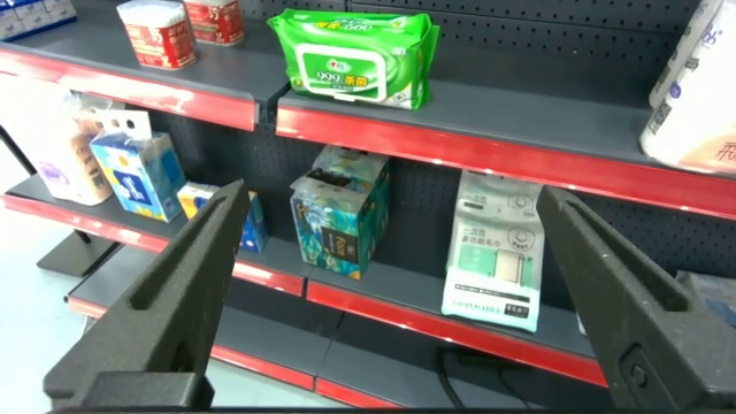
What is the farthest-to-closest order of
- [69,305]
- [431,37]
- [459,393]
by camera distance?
[69,305]
[459,393]
[431,37]

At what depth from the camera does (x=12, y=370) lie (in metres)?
1.084

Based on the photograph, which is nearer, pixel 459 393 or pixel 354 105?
pixel 354 105

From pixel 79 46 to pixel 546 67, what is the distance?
2.492 ft

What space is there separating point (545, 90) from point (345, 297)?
0.498m

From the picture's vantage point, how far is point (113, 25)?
2.238ft

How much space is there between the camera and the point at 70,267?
1363mm

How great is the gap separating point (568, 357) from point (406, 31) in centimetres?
60.5

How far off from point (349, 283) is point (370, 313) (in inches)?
2.86

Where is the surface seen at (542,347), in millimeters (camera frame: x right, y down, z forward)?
(307, 240, 673)

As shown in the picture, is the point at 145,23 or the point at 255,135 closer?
the point at 145,23

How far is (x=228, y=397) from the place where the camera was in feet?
3.393

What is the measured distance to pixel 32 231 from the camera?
1.473 meters

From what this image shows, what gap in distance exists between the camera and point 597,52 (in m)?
0.606

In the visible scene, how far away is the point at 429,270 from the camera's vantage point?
2.587 feet

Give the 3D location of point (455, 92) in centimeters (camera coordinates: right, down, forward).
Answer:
(12.1, -17.3, 53.4)

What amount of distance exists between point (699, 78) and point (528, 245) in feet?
1.327

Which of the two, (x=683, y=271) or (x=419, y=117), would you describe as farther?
(x=683, y=271)

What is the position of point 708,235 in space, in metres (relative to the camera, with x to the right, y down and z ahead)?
(0.667, 0.041, 0.743)

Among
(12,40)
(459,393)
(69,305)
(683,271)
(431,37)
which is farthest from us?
(69,305)

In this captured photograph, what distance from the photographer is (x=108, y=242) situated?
4.677 feet

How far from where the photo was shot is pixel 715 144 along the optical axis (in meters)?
0.375

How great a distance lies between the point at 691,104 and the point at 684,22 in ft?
0.930
